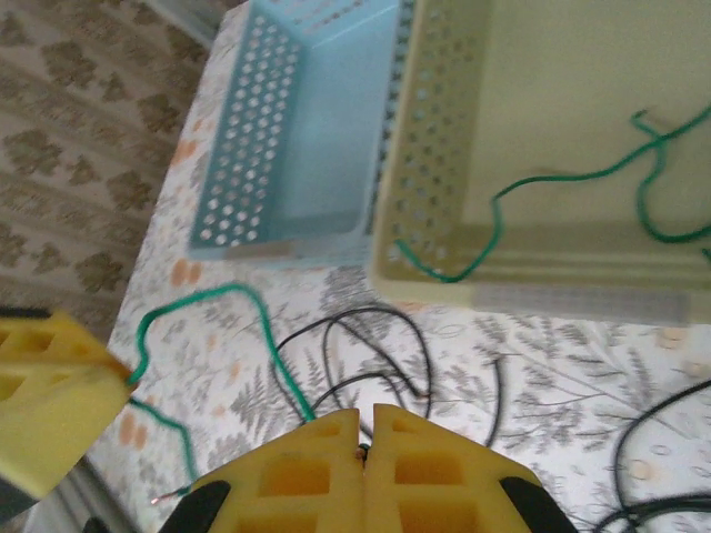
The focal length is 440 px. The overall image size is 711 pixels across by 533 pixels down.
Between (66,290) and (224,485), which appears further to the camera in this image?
(66,290)

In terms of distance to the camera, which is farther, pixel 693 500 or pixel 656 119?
pixel 656 119

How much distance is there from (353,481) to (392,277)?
0.184 m

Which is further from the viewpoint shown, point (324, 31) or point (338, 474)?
point (324, 31)

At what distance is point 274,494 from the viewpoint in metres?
0.068

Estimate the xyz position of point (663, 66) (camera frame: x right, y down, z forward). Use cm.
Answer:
(17.6, -11.5, 24.7)

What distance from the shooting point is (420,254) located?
266mm

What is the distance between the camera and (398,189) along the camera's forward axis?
0.830 ft

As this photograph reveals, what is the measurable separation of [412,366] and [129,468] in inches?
15.91

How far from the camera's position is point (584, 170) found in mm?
259

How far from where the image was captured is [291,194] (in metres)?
0.442

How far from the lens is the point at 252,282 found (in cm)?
44.9

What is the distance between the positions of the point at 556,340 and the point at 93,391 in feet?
0.741

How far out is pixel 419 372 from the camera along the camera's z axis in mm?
298

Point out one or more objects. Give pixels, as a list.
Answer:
- thin black wires (427, 358)

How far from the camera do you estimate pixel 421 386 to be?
0.293m

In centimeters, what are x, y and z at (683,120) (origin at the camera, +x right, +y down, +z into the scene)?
(17.6, -7.9, 23.3)

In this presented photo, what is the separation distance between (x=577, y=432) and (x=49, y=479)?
232 mm
